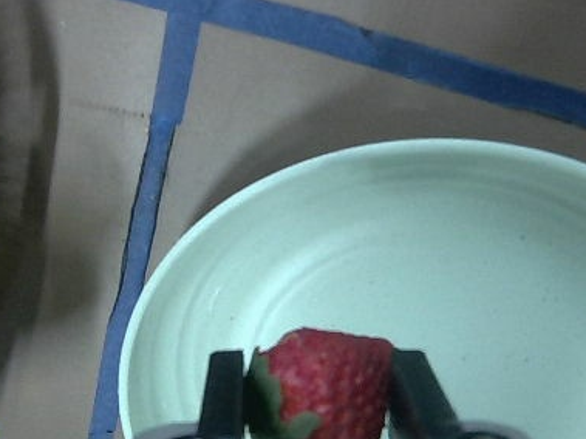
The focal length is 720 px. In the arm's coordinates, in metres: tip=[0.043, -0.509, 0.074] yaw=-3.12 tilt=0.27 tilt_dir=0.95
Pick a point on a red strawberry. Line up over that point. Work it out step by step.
Red strawberry: at (319, 385)
Where the gripper would land: (319, 392)
Error right in the picture ≈ 0.002 m
Error up in the picture ≈ 0.013 m
Picture right, in the arm's axes = (cos(yaw), sin(yaw)) = (cos(-3.12), sin(-3.12)) = (-1.000, -0.022)
Picture up, in the arm's axes = (-sin(yaw), cos(yaw)) = (0.022, -1.000)
Move = error right · picture right + error up · picture up = 0.002 · (-1.000, -0.022) + 0.013 · (0.022, -1.000) = (-0.002, -0.013) m
New position = tip + move = (0.043, -0.509) + (-0.002, -0.013) = (0.041, -0.522) m
Length of the move = √((-0.002)² + (-0.013)²) = 0.013 m
Lined up before the move (within 0.02 m)? 0.013 < 0.02, so yes
